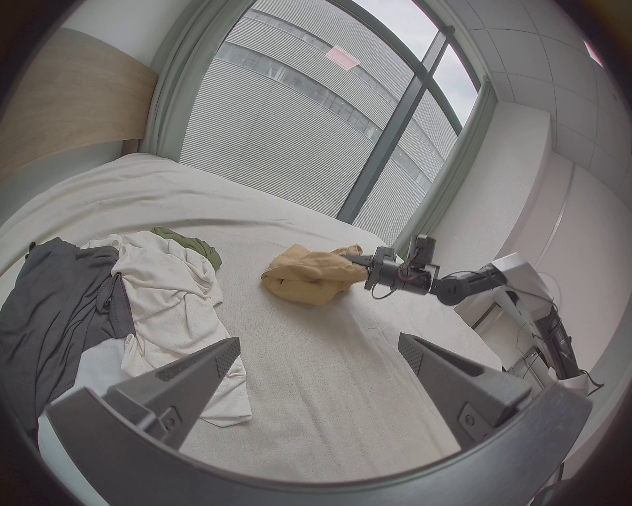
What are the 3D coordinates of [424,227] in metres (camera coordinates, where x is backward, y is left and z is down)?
(-1.677, -1.199, -0.288)

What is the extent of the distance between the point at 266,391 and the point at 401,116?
176.3cm

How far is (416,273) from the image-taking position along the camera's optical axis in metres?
0.336

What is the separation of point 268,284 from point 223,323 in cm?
12.7

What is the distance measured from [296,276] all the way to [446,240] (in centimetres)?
196.8

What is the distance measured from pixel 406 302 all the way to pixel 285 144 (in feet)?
3.869

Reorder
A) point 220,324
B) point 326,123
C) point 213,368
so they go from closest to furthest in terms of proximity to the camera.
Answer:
point 213,368 → point 220,324 → point 326,123

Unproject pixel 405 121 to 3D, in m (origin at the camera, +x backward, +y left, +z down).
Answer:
(-1.065, -0.729, -1.073)

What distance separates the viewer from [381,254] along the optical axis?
0.353 m

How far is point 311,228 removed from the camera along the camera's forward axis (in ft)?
2.627

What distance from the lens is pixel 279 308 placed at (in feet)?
1.059

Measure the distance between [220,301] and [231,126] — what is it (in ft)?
3.661

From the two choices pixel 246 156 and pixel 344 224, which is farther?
pixel 344 224

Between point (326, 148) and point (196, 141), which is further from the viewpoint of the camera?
point (326, 148)

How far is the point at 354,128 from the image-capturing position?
3.717 feet

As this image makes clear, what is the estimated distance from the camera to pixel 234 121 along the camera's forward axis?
2.744ft

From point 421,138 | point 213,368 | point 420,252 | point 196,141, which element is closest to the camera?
point 213,368

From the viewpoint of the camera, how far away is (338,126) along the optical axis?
3.555 feet

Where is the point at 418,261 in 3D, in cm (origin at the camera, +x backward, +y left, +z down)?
(-32.9, -21.9, 1.7)

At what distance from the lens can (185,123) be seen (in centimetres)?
66.1

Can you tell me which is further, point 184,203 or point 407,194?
point 407,194

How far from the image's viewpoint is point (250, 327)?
0.841 feet

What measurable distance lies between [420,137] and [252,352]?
1.870 metres
